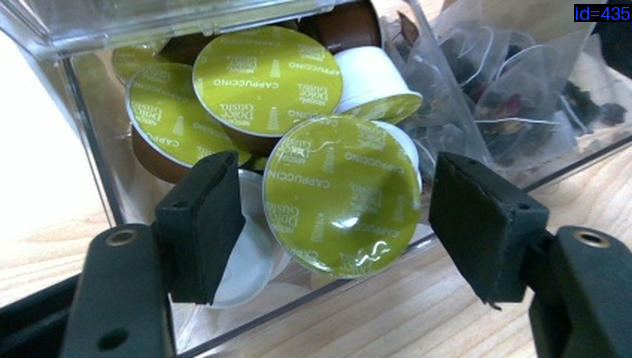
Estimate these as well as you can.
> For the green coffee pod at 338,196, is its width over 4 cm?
Yes
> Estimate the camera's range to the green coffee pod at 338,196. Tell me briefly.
The camera sees the green coffee pod at 338,196 at a depth of 10.2 cm.
